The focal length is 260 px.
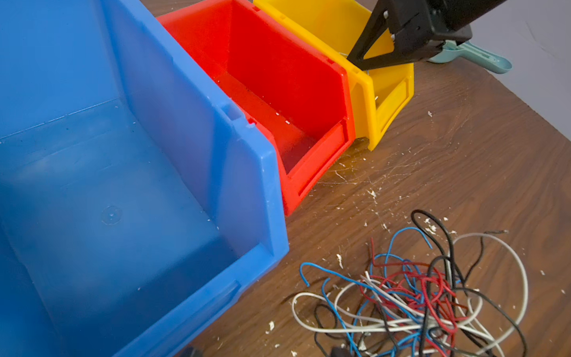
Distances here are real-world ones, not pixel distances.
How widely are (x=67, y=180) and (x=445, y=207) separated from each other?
15.11 inches

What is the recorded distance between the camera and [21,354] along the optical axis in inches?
4.26

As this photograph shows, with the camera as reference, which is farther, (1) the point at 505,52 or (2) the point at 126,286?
(1) the point at 505,52

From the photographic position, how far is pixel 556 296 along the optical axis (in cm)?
29.6

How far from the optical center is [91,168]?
8.68 inches

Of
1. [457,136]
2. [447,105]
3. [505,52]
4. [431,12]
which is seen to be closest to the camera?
[431,12]

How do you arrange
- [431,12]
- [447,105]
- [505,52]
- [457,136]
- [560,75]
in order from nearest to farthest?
[431,12]
[457,136]
[447,105]
[560,75]
[505,52]

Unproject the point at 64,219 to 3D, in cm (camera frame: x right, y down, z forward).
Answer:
(-17.4, 3.0, 19.2)

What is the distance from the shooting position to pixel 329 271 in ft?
0.698

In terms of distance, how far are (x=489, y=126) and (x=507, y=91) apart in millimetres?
134

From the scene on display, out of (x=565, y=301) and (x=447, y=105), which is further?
(x=447, y=105)

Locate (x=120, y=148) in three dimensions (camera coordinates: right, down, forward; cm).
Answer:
(-15.5, -2.6, 23.8)

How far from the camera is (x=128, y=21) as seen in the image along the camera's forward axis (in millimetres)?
180

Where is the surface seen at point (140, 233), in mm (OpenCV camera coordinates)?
(-118, 42, 203)

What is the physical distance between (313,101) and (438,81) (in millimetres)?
300

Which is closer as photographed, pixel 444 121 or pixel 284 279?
pixel 284 279

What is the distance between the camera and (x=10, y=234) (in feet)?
0.573

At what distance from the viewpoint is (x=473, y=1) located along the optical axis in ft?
0.747

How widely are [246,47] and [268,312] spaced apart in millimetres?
252

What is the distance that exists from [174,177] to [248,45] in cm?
15.7

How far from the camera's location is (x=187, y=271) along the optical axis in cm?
19.7

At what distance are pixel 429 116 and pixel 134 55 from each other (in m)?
0.386

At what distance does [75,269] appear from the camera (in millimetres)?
176
